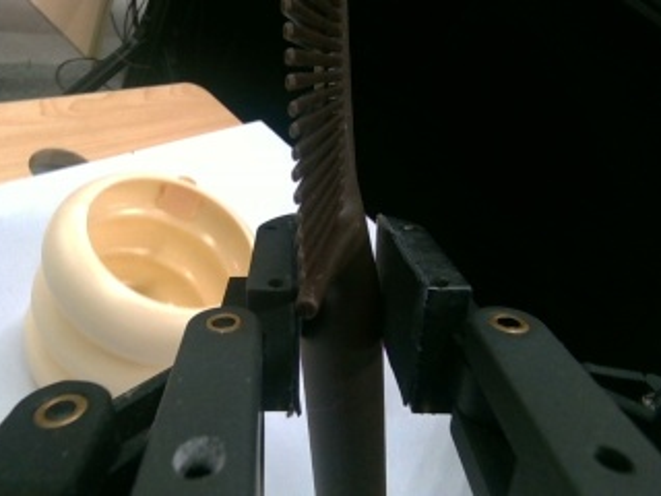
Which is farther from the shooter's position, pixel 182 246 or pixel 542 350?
pixel 182 246

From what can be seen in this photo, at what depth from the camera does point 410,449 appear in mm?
326

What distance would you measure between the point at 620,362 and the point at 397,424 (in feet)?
3.185

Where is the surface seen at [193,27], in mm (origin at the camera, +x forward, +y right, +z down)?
(1288, -405, -649)

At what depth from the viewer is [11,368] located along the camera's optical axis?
21.4 cm

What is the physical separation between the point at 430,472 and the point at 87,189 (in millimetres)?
289

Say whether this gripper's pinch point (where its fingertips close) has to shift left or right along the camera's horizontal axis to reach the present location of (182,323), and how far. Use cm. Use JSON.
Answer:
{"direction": "left", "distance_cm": 5.9}

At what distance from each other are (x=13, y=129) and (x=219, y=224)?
24.0 cm

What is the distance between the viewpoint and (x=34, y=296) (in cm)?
19.2

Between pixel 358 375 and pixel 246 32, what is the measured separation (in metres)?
1.293

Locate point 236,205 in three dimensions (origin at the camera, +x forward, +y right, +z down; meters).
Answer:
(0.405, -0.086, -0.039)

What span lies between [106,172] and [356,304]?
318 mm

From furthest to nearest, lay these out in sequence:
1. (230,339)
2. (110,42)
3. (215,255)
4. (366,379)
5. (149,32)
(110,42) → (149,32) → (215,255) → (366,379) → (230,339)

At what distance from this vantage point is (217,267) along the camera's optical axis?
246 mm

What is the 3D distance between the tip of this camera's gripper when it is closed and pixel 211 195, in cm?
14.3

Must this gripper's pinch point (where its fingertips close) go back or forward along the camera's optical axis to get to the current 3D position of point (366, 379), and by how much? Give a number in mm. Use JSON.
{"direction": "back", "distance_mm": 19}

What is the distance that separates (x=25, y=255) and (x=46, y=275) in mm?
111

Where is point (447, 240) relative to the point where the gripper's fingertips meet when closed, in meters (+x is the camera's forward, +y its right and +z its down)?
(1.056, 0.293, -0.020)

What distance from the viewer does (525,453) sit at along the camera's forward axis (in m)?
0.055

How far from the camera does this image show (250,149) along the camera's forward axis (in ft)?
1.570

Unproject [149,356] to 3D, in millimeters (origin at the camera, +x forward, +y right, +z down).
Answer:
(176, -73, 44)

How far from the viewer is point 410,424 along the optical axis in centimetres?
34.1

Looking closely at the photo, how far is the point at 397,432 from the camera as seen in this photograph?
330 mm

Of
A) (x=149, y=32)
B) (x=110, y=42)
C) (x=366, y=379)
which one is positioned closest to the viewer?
(x=366, y=379)

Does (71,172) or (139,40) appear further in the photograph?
(139,40)

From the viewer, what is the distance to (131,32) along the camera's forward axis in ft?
5.375

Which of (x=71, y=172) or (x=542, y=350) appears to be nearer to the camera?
(x=542, y=350)
